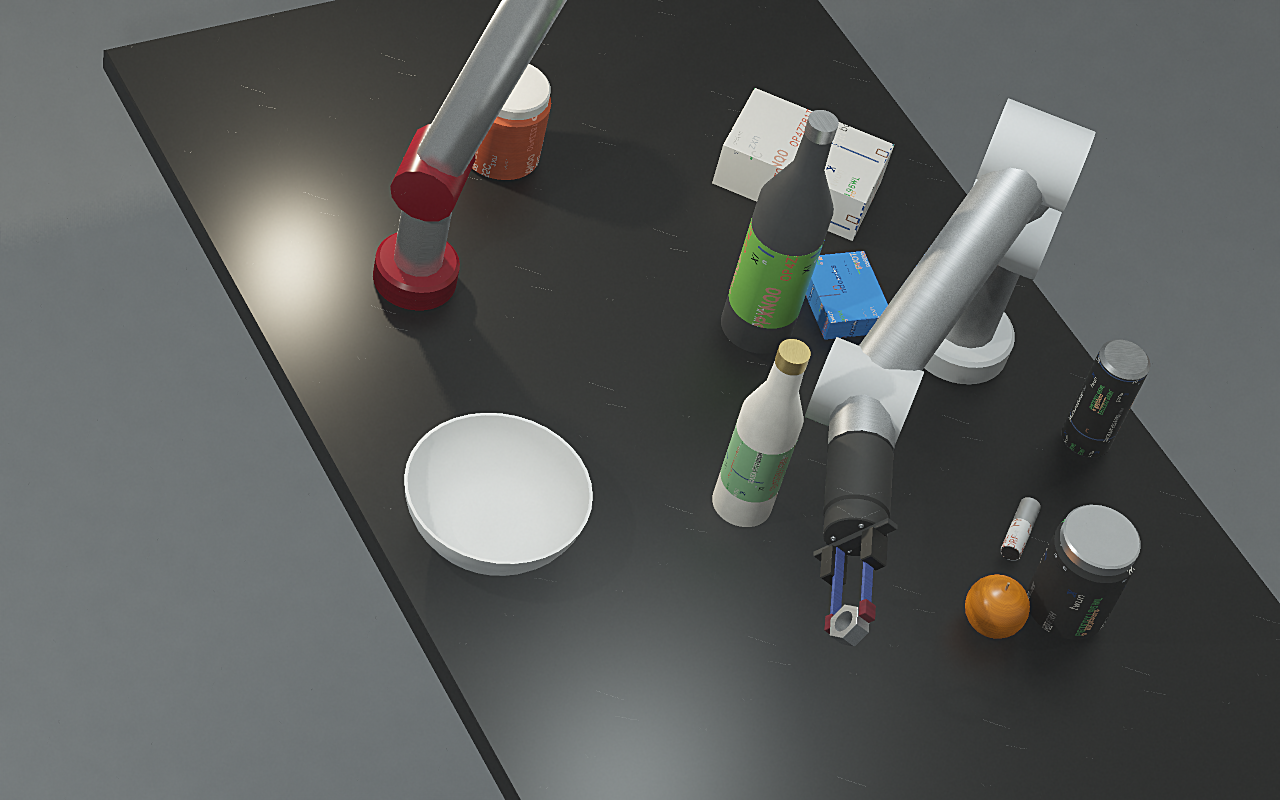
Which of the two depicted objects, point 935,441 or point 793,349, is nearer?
point 793,349

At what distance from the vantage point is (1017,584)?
2555 millimetres

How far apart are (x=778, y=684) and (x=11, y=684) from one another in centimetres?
120.7

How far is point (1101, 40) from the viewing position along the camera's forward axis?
4458mm

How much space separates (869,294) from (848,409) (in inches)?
11.69

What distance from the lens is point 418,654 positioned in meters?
3.425

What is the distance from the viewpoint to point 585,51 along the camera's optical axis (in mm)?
3001

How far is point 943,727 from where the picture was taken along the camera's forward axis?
8.192 feet

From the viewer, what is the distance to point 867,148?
9.496ft

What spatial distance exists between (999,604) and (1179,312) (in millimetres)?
1651

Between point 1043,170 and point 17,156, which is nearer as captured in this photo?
point 1043,170

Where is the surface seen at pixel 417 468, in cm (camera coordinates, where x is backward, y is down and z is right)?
(-251.9, 6.5, -21.1)

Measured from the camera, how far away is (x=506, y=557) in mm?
2525

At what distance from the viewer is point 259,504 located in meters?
3.531

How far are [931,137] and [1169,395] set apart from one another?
0.587 metres

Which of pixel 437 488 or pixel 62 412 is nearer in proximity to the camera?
pixel 437 488

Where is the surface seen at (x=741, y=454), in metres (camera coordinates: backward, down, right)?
(-2.535, 0.052, 0.097)
